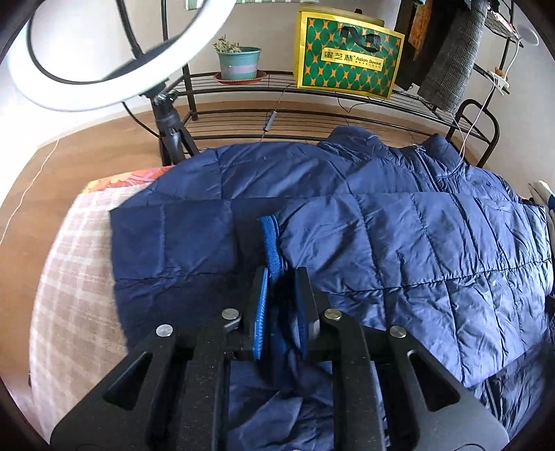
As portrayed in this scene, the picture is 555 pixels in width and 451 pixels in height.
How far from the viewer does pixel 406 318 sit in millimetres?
106

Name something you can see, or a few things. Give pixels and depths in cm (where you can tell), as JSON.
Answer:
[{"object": "metal rack", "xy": [312, 90], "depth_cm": 59.3}, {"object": "checked bed cover", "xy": [69, 278]}, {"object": "navy quilted puffer jacket", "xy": [399, 243], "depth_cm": 13.9}, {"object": "ring light", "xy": [103, 56]}, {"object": "potted plant", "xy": [239, 62], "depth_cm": 54.5}]

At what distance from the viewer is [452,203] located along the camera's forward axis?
6.61 inches

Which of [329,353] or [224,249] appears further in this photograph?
[224,249]

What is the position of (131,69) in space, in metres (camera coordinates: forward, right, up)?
(0.132, -0.144, 0.146)

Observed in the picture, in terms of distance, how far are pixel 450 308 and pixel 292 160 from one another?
0.190m

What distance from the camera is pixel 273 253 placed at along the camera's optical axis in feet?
0.424

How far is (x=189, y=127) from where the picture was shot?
2.740 ft

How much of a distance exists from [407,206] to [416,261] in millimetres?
54

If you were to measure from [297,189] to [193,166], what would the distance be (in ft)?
0.345

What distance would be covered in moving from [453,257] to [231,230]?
179 millimetres

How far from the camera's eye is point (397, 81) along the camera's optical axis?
642mm

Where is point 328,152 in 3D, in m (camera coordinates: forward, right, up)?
(0.217, 0.053, 0.071)

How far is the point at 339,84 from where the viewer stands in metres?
0.565

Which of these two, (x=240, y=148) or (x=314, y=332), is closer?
(x=314, y=332)

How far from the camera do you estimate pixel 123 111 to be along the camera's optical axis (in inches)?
39.37

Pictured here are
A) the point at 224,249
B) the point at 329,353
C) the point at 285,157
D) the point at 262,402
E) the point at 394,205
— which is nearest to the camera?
the point at 329,353

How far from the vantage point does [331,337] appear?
0.223 ft
